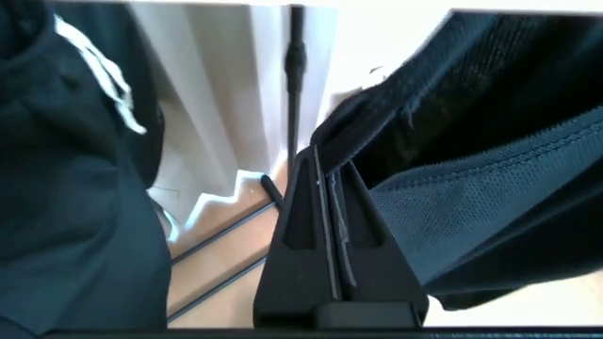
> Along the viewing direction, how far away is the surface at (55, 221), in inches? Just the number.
11.8
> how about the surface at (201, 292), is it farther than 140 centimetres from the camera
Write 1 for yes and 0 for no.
0
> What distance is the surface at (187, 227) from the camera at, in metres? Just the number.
1.180
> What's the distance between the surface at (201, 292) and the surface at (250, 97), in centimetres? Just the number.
70.4
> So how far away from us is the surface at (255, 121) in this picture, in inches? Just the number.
36.3
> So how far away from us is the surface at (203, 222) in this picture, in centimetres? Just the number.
119.3
